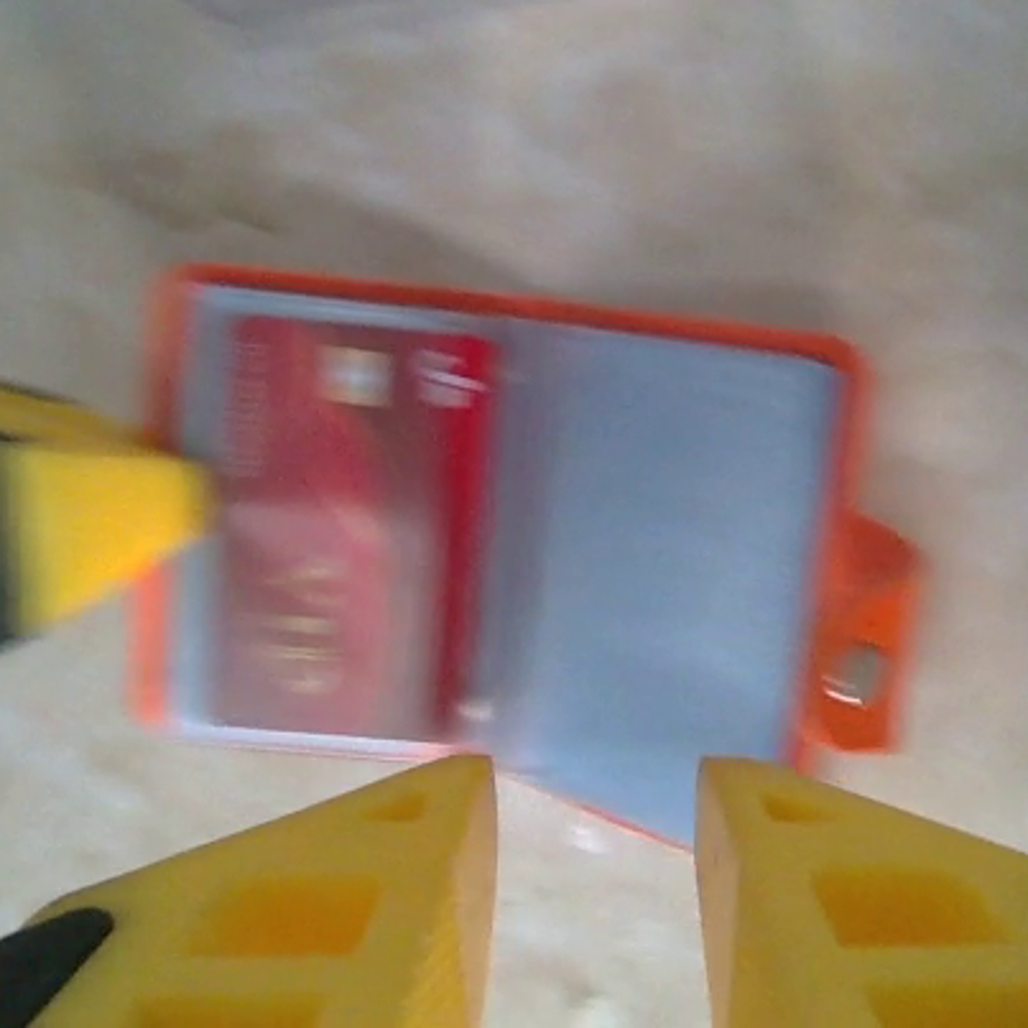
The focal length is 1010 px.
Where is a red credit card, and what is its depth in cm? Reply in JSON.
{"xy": [350, 465], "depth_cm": 20.1}
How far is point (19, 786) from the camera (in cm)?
28.3
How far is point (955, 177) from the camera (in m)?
0.180
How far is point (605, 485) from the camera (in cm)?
19.9
